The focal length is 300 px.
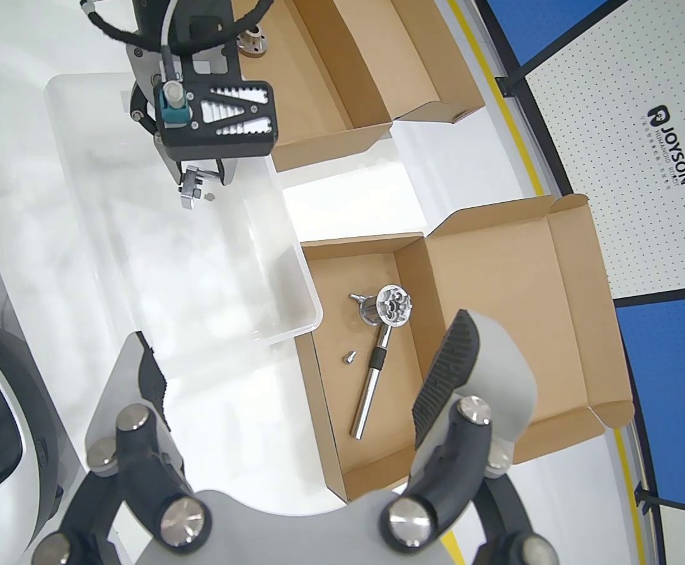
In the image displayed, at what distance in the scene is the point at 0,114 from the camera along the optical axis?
0.284 meters

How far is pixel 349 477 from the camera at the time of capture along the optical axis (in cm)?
39.3

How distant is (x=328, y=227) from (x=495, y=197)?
1.284 meters

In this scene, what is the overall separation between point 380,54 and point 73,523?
2.213 ft

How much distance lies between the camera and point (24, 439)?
0.428 m

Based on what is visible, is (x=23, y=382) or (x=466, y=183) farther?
(x=466, y=183)

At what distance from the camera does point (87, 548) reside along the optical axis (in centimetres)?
5.3

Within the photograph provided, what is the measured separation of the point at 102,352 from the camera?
0.299 m

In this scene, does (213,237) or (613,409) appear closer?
(213,237)

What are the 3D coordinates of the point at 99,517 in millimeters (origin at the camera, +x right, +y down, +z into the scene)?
(-58, 57, 61)

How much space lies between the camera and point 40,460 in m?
0.452

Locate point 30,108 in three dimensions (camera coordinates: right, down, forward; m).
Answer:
(-0.366, -0.208, 0.301)

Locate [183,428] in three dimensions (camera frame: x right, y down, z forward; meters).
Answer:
(-0.186, 0.171, 0.324)

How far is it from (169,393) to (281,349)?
143mm

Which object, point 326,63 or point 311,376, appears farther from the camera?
point 326,63

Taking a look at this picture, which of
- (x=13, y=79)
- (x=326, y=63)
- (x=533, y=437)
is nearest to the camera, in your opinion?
(x=13, y=79)

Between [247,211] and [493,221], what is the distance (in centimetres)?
36.6

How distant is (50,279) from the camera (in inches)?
11.30

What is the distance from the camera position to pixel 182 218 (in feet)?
1.194

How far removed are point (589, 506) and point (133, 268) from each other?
2095 mm

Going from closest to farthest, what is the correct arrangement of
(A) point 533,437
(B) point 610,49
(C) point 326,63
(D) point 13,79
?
(D) point 13,79
(A) point 533,437
(C) point 326,63
(B) point 610,49

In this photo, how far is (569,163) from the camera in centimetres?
151.4

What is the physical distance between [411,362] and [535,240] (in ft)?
0.902
